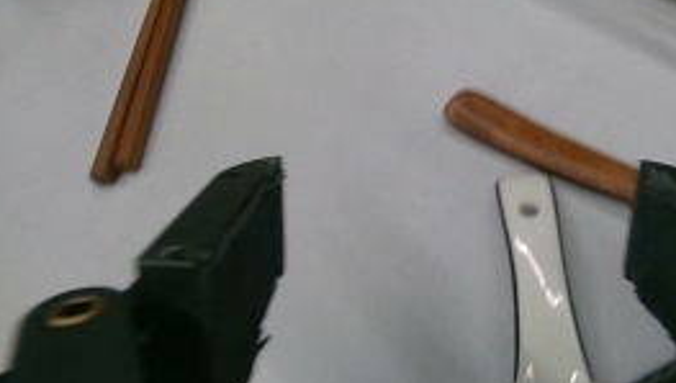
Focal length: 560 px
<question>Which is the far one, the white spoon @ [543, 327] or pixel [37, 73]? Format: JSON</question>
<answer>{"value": "pixel [37, 73]"}</answer>
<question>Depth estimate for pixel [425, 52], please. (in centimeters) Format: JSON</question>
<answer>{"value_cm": 21.7}</answer>
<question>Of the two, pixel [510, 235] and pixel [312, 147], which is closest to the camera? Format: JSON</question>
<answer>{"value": "pixel [510, 235]"}</answer>
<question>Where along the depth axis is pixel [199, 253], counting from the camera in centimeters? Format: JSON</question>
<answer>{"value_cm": 7.0}</answer>
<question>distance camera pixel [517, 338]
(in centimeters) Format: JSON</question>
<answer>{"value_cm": 13.7}</answer>
